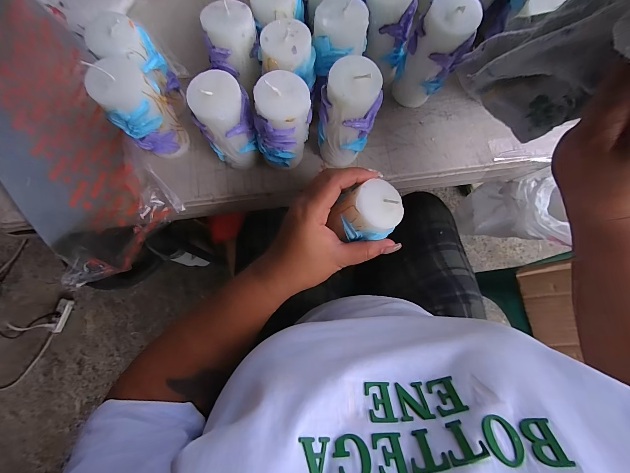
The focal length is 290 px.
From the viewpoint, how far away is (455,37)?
259 mm

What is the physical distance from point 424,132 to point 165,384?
0.384 meters

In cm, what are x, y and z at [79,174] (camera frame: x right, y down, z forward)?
(-27.7, -7.2, 34.0)

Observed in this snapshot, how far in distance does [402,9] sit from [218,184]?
261 millimetres

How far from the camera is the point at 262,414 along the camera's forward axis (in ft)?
0.513

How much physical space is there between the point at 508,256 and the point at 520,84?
101.8cm

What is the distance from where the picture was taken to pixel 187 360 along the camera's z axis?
0.863 ft

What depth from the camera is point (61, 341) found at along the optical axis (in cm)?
102.1

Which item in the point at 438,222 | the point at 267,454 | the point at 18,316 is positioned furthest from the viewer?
the point at 18,316

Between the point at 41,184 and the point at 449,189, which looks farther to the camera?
the point at 449,189

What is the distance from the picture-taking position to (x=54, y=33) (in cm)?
35.8

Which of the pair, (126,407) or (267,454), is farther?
(126,407)

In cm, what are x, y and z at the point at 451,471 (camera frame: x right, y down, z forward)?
(6.6, 11.4, 14.0)

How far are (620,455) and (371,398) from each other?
126mm

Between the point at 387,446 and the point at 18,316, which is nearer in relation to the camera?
the point at 387,446

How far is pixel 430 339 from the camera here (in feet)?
0.690

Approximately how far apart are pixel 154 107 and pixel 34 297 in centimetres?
125.8

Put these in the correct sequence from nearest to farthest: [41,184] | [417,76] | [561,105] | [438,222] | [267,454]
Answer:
[267,454] < [561,105] < [417,76] < [41,184] < [438,222]

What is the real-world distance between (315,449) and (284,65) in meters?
0.286

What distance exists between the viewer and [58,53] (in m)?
0.363

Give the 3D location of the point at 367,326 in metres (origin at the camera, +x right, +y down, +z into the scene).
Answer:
(0.042, 0.071, 0.229)

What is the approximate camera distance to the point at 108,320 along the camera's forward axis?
3.421 feet

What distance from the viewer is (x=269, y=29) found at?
0.259m
